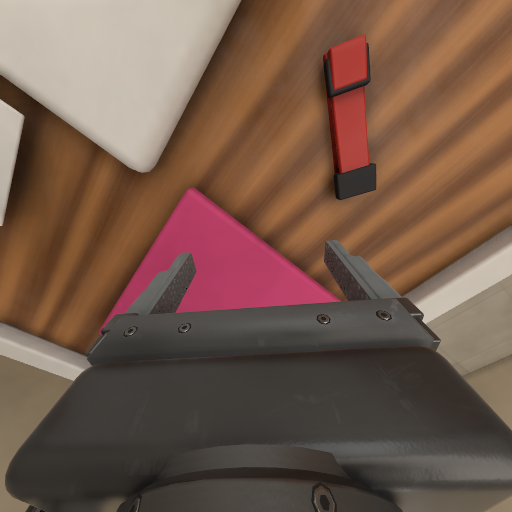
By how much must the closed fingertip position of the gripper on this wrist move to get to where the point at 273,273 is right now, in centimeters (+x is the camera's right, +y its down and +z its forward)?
(2.0, 2.1, 7.7)

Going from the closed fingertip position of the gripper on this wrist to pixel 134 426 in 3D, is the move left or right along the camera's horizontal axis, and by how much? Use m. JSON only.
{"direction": "left", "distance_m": 0.030}

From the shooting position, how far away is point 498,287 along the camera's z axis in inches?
45.22

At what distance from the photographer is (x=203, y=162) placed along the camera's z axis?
0.199 m

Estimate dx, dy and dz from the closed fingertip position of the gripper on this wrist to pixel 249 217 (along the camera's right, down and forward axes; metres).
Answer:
(-0.009, -0.046, 0.062)

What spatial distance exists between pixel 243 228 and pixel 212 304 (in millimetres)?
118

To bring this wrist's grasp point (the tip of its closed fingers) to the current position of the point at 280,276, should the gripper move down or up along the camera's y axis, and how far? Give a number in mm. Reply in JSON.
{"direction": "down", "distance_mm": 25}

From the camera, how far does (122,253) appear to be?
0.250 meters

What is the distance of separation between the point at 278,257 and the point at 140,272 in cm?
17.4

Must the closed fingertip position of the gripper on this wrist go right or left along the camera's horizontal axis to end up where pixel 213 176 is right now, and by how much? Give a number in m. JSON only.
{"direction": "left", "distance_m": 0.047}

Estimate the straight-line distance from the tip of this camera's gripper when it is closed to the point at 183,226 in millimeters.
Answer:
101

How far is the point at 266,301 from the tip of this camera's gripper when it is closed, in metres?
0.116

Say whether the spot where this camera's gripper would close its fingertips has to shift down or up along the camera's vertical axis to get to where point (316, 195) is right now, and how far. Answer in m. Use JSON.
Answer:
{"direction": "up", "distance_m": 0.068}

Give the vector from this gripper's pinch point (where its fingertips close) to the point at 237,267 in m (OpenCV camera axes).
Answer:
(-0.025, 0.013, 0.073)

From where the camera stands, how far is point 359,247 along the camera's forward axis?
0.796ft

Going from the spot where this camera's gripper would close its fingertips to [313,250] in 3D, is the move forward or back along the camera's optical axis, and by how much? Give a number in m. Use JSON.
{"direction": "forward", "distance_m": 0.081}

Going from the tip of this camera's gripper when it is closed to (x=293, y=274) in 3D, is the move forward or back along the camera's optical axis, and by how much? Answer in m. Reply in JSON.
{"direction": "forward", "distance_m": 0.077}

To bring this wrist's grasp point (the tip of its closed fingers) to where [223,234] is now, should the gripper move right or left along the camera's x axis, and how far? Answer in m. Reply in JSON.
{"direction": "left", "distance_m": 0.038}

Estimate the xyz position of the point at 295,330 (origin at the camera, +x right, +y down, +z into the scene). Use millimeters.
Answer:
(13, 25, 65)

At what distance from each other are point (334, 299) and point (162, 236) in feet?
0.763
